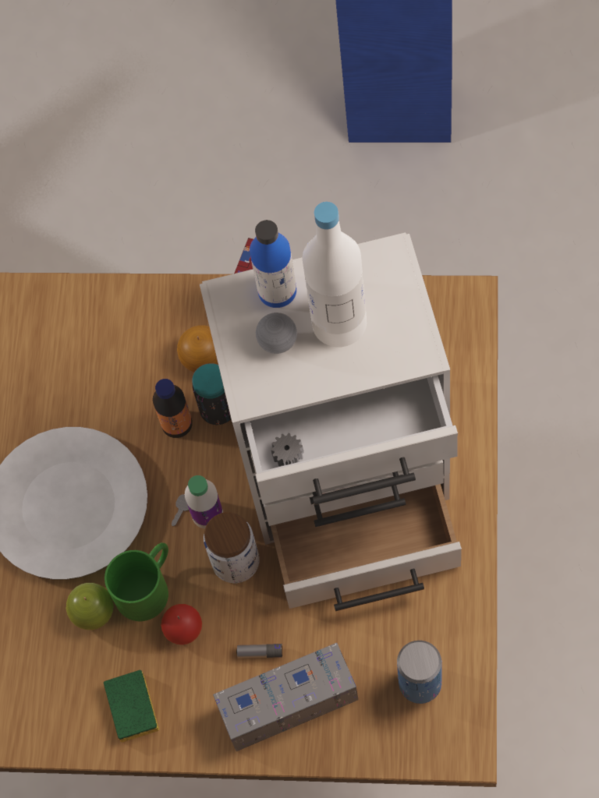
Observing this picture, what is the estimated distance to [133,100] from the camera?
4.19 m

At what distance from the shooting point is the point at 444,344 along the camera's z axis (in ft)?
9.87

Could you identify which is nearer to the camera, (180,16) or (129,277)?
(129,277)

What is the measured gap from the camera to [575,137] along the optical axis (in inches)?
159.69

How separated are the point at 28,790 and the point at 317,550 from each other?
1.02m

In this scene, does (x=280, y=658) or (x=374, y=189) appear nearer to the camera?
(x=280, y=658)

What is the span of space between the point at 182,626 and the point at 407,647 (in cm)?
35.8

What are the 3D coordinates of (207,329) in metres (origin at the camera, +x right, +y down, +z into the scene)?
(-0.151, -0.115, 2.978)

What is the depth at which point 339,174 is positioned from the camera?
4061 mm

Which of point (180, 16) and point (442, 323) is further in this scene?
point (180, 16)

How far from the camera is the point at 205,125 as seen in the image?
13.595 feet

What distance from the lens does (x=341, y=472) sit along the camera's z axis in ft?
8.06

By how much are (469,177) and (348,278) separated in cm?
178.3

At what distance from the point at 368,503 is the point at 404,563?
0.536 feet

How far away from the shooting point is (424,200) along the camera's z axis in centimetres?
401.7

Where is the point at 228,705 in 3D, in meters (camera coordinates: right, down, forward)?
(-0.107, 0.460, 2.701)

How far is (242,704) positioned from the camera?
2.70m
